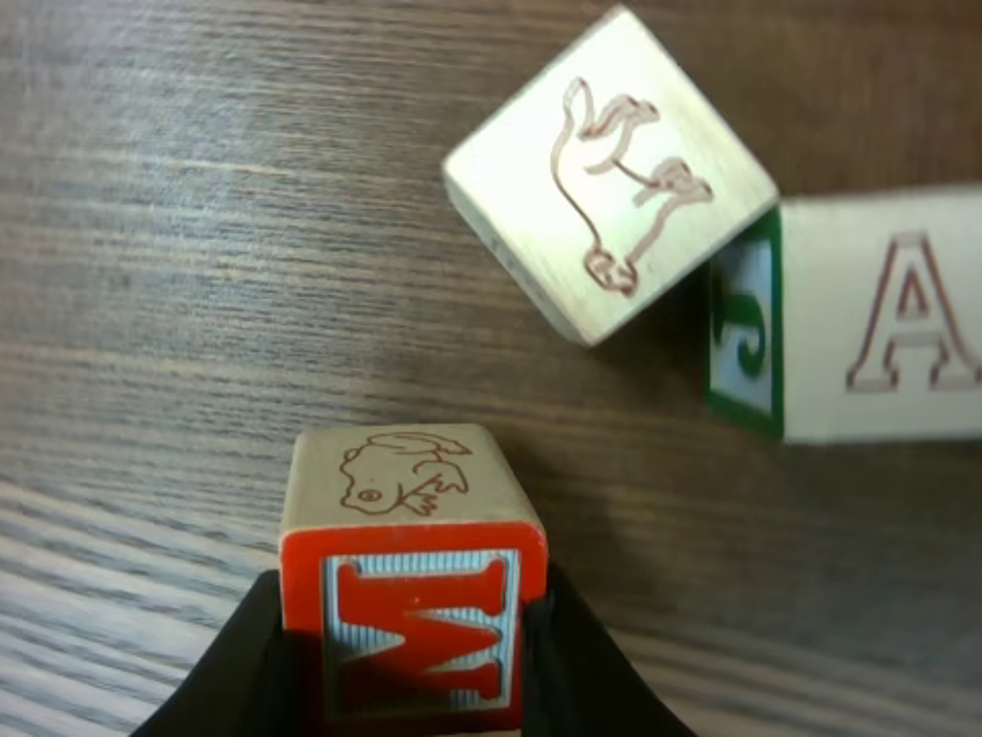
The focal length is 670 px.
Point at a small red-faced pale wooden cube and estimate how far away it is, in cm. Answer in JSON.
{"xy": [412, 543], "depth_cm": 7.8}
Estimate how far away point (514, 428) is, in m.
0.114
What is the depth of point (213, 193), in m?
0.116
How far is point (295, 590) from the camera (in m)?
0.079
